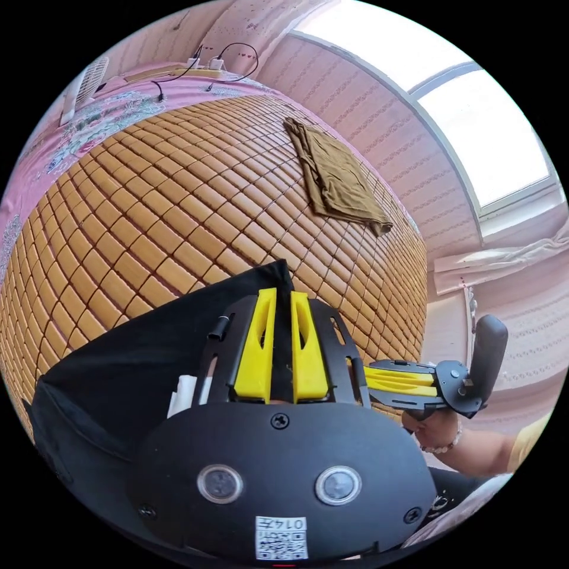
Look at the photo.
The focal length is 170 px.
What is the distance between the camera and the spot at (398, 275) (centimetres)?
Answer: roughly 36.0 centimetres
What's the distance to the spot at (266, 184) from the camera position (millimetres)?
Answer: roughly 218 millimetres
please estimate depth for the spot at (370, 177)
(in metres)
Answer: roughly 0.437 metres
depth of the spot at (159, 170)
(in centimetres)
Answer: roughly 14.2 centimetres
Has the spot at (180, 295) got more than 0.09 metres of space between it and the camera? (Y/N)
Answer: Y
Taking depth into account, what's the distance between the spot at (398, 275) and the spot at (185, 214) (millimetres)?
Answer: roughly 441 millimetres
